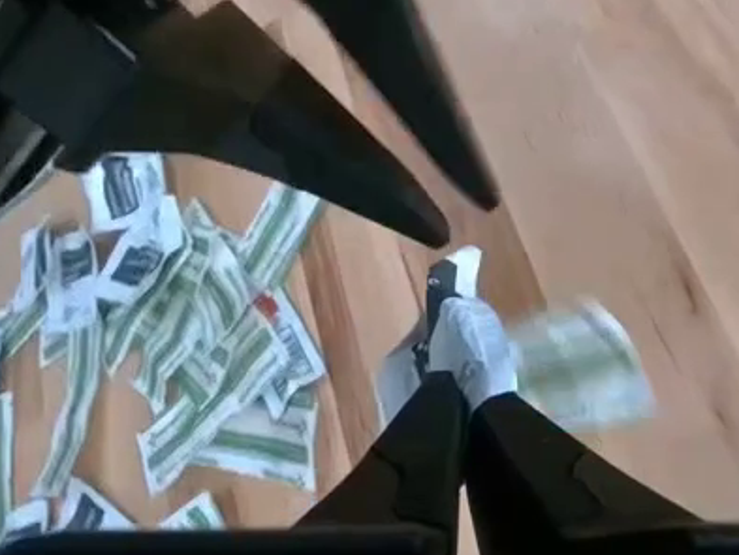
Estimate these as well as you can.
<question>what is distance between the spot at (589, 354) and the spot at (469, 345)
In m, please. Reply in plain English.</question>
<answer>I'd say 0.095 m.</answer>
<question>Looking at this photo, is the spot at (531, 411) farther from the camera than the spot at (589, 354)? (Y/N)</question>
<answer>N</answer>
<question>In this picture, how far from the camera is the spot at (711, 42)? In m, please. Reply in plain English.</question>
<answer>Roughly 0.184 m.</answer>
